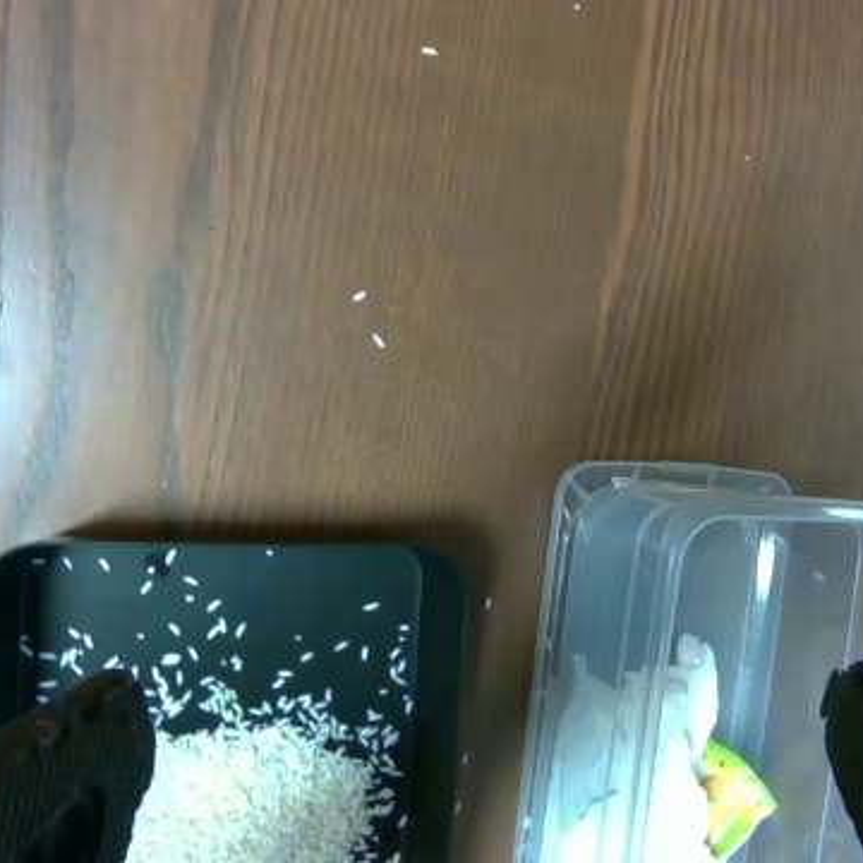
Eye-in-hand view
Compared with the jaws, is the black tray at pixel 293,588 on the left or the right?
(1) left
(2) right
1
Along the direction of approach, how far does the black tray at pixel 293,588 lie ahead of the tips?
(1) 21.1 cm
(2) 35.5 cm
1
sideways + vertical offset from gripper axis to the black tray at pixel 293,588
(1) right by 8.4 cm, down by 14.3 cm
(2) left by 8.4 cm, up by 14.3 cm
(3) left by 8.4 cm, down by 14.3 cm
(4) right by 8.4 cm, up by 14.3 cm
3
